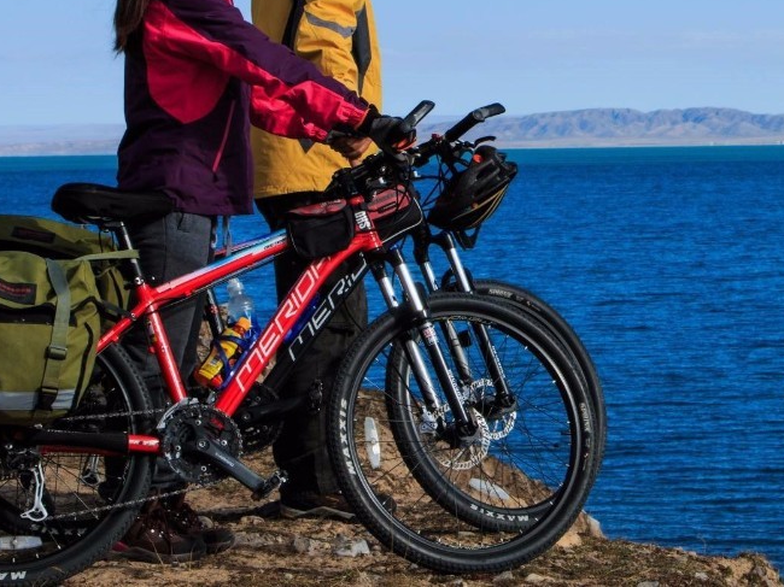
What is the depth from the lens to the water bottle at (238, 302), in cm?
566.0
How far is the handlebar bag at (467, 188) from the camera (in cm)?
530.5
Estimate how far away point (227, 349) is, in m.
5.379
